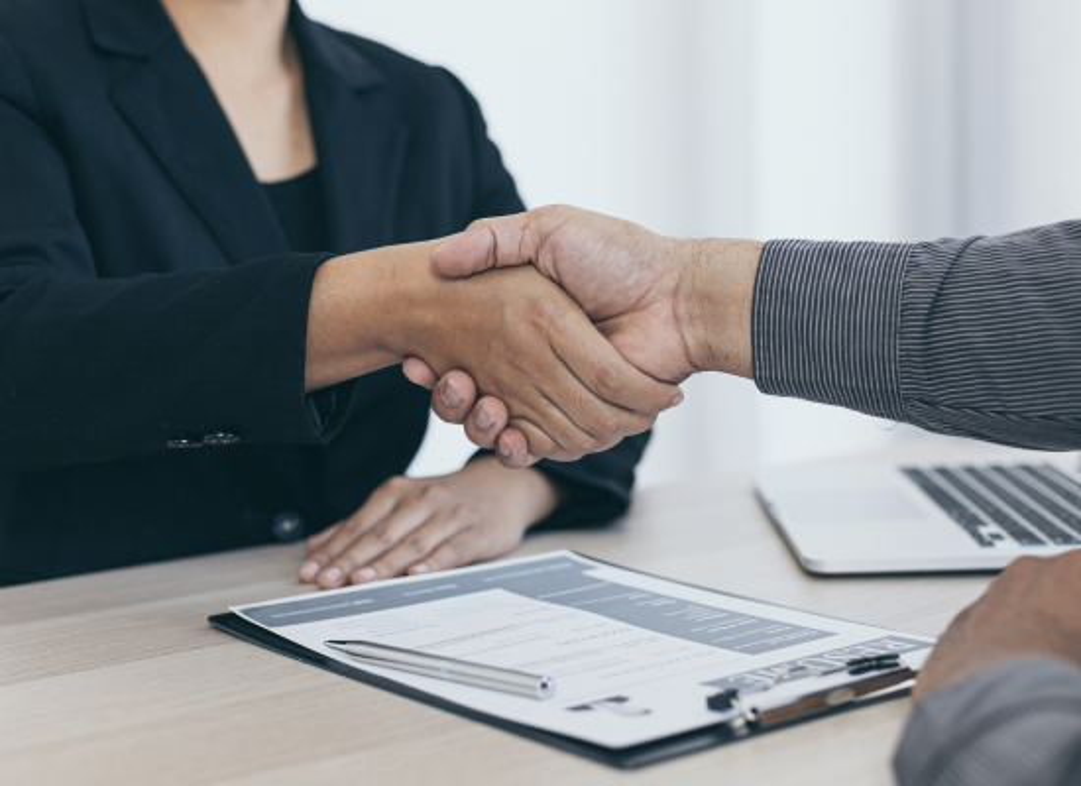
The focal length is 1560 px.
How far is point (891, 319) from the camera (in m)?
0.950
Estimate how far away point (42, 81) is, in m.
1.207
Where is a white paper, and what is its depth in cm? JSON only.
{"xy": [580, 641], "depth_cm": 83.3}
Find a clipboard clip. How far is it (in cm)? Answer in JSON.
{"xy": [810, 698], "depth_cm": 72.8}
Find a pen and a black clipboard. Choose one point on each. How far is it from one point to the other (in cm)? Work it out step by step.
Pen: at (449, 669), depth: about 78.1 cm
Black clipboard: at (545, 735), depth: about 71.2 cm
Difference across the image: about 5.1 cm
Depth difference = 78.1 - 71.2 = 6.9 cm
Total distance = sqrt(difference across the image^2 + depth difference^2) = sqrt(5.1^2 + 6.9^2) = 8.6 cm
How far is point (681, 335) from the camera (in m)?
1.084
